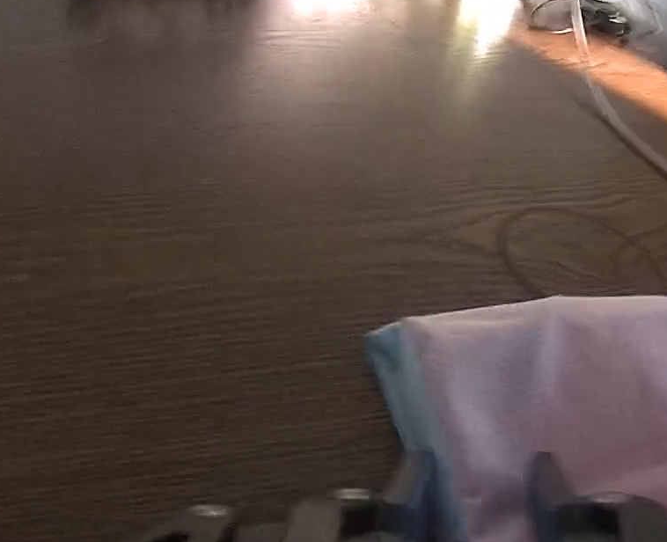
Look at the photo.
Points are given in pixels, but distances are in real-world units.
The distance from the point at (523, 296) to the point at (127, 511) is 0.163 m.
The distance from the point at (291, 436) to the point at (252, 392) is 0.019 m.
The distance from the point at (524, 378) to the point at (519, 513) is 0.037 m.
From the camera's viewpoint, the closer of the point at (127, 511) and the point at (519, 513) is the point at (519, 513).
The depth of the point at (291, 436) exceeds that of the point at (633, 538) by 0.105 m.
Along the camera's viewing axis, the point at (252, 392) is 0.194 m out.
